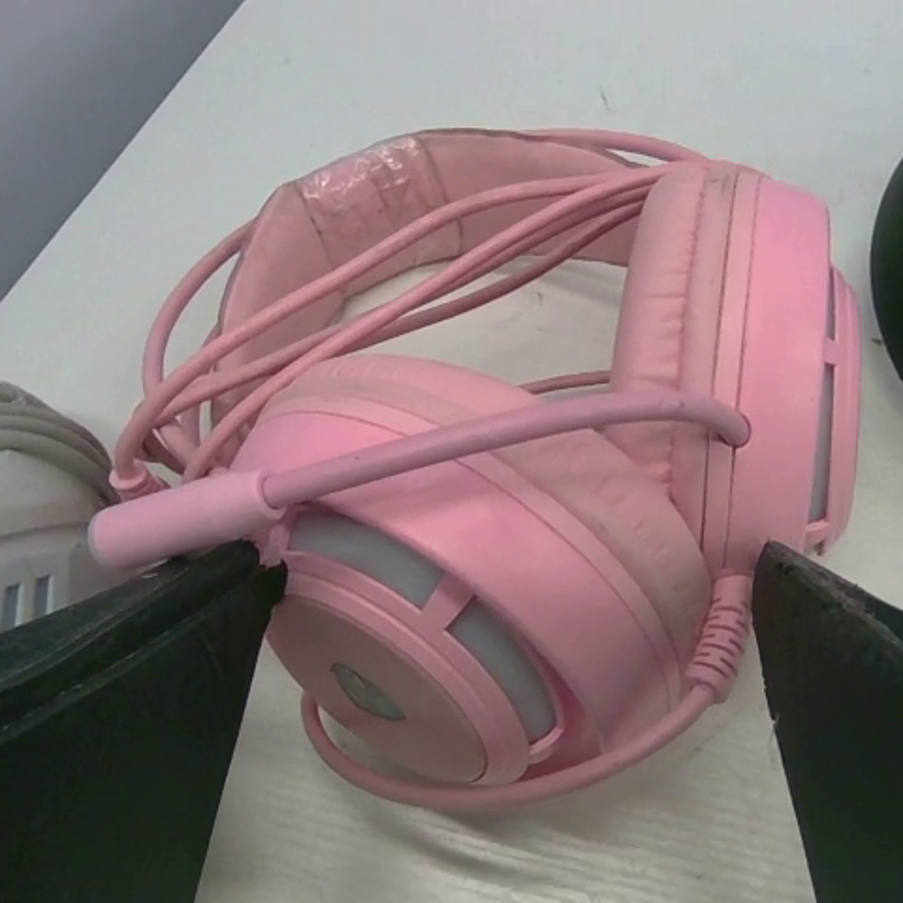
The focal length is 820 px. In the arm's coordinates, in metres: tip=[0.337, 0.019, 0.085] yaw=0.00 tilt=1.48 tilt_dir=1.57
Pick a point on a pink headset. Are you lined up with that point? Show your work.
Pink headset: at (514, 535)
Spot straight below the gripper: (501, 553)
Offset right in the image ≈ 0.004 m
Offset up in the image ≈ -0.012 m (as if seen from straight overhead; perspective puts the point's pixel above the landing spot)
Image right, in the arm's axes = (cos(yaw), sin(yaw)) = (cos(0.00), sin(0.00)) = (1.000, 0.000)
Image up, in the arm's axes = (-sin(yaw), cos(yaw)) = (0.000, 1.000)
Move = offset right × image right + offset up × image up = 0.004 × (1.000, 0.000) + (-0.012) × (0.000, 1.000) = (0.004, -0.012) m
New position = tip + move = (0.337, 0.019) + (0.004, -0.012) = (0.341, 0.007) m
Length of the move = √(0.004² + (-0.012)²) = 0.013 m
Lined up (within 0.02 m)? 0.013 < 0.02, so yes
